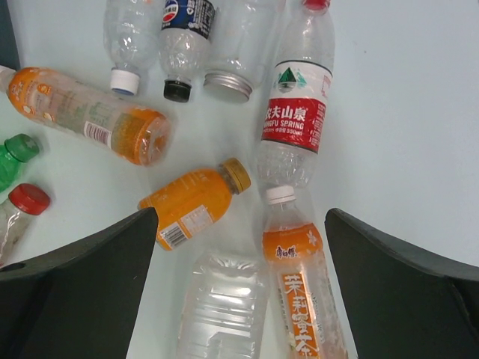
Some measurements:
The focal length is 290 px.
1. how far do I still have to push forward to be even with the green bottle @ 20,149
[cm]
16.0 centimeters.
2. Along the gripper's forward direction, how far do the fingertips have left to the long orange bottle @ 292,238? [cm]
5.7 centimeters.
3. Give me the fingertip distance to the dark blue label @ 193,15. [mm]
263 millimeters.
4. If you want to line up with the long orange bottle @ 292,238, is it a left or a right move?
Right.
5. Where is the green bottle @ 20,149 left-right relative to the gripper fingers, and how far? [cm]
Left by 25.7 centimeters.
